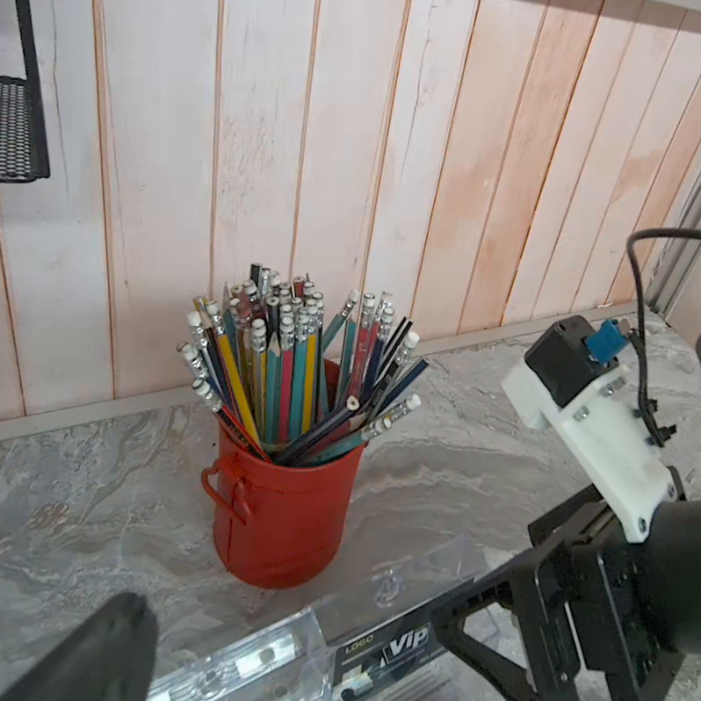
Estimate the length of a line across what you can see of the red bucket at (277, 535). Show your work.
True size: about 8.2 cm
Opposite edges: (215, 509), (345, 520)
Size in pixels = sqrt((345 - 215)^2 + (520 - 509)^2) = 130 px
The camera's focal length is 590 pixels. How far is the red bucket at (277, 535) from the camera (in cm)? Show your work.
Depth = focal length * true size / size in pixels = 590 * 8.2 / 130 = 37.2 cm
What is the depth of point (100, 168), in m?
0.416
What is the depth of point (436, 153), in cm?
55.8
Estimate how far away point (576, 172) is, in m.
0.669
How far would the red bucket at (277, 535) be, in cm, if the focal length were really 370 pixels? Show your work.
Depth = focal length * true size / size in pixels = 370 * 8.2 / 130 = 23.3 cm
